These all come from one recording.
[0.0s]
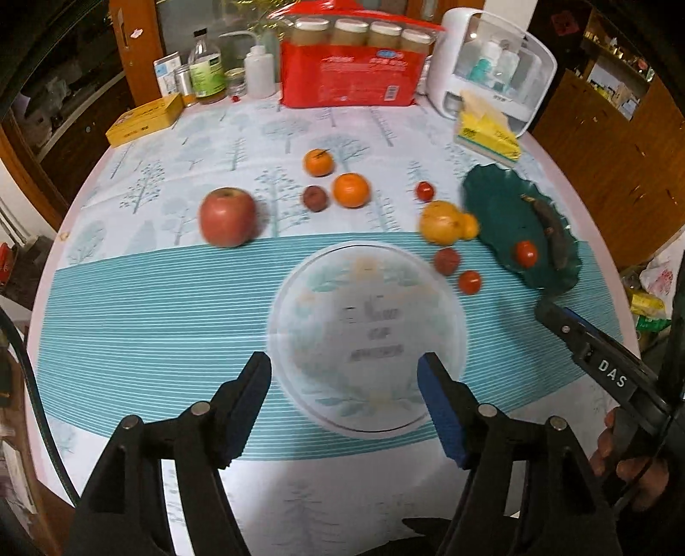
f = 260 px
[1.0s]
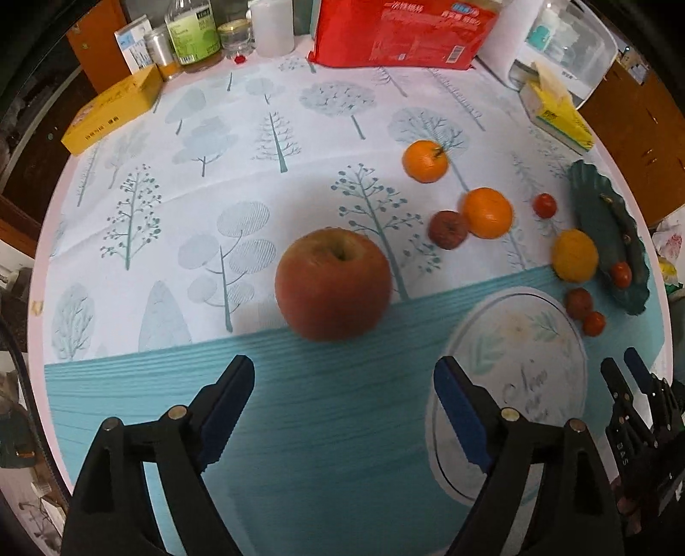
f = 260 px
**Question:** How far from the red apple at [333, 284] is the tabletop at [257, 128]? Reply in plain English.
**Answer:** 20.8 cm or so.

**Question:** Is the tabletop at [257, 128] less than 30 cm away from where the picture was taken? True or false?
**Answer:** true

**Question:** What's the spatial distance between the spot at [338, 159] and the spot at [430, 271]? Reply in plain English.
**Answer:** approx 12.8 cm

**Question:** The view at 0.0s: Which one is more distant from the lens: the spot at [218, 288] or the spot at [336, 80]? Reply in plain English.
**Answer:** The spot at [336, 80] is the farther one.

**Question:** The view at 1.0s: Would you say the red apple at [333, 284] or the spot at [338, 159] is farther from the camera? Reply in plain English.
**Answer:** Farther: the spot at [338, 159]

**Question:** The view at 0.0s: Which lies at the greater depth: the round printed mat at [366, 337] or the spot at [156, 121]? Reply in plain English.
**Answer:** The spot at [156, 121] is more distant.

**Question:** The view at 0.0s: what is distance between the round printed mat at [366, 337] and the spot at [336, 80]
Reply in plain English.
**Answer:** They're about 44.8 cm apart.

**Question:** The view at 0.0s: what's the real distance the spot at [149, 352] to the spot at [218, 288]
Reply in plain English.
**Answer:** That's roughly 10.6 cm.

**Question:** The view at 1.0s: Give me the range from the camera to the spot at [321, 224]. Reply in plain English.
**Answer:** About 19.9 cm.

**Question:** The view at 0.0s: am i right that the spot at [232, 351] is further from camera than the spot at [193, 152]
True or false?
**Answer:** false

